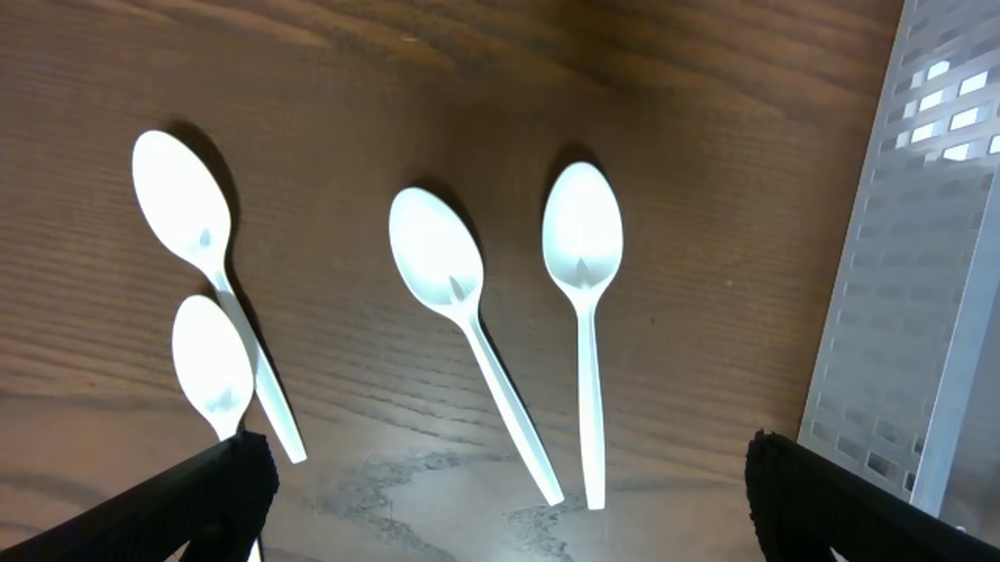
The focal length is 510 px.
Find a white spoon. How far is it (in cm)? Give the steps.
Pixel: (182, 202)
Endpoints: (147, 132), (302, 443)
Size in pixels = √((302 − 147)² + (443 − 132)²) = 347 px
True size ≈ 16.2 cm
Depth = focal length × true size ÷ size in pixels = 510 × 16.2 ÷ 347 = 23.8 cm
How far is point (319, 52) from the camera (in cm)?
24.1
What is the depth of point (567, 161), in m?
0.244
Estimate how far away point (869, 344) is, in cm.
21.3
